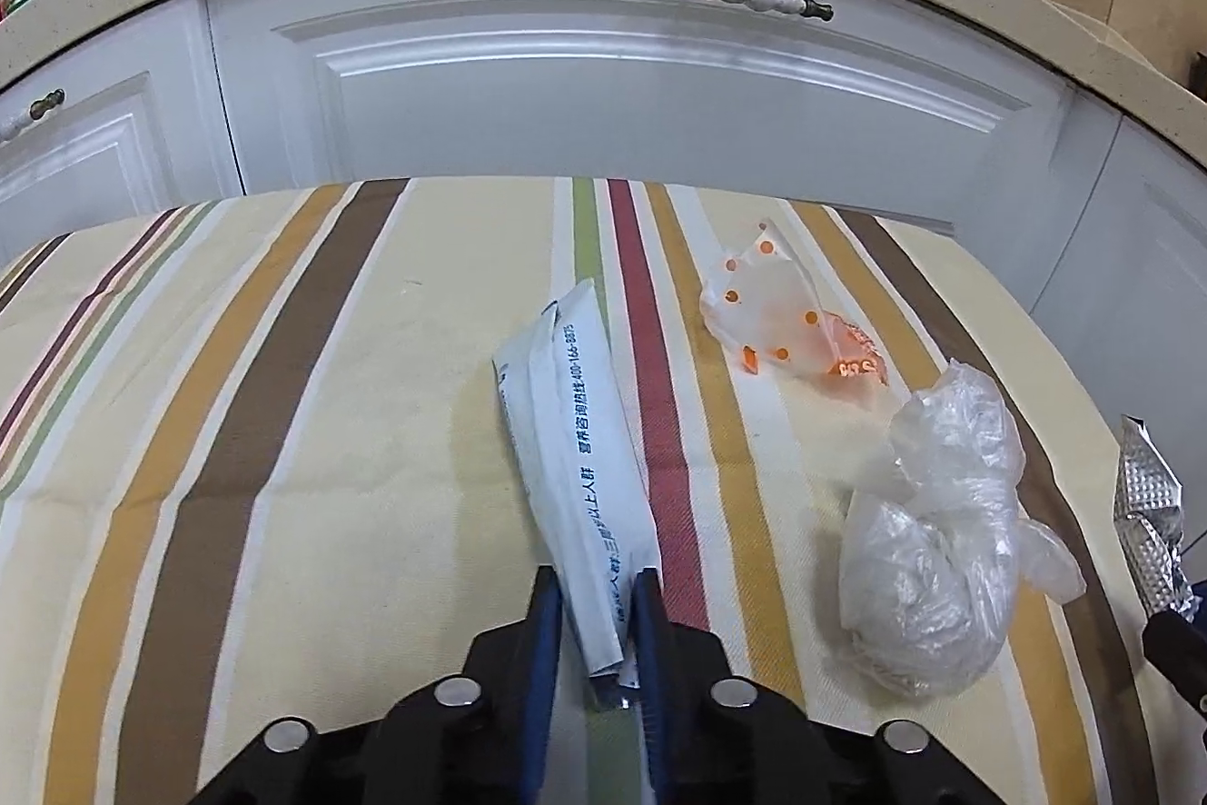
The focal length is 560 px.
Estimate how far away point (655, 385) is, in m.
0.186
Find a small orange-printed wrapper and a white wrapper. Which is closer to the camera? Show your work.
Small orange-printed wrapper: pixel (761, 306), depth ≈ 18.5 cm
White wrapper: pixel (554, 372), depth ≈ 14.6 cm
Compare the depths: 14.6 < 18.5
Closer: white wrapper
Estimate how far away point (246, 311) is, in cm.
20.4
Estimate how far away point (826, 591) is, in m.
0.140
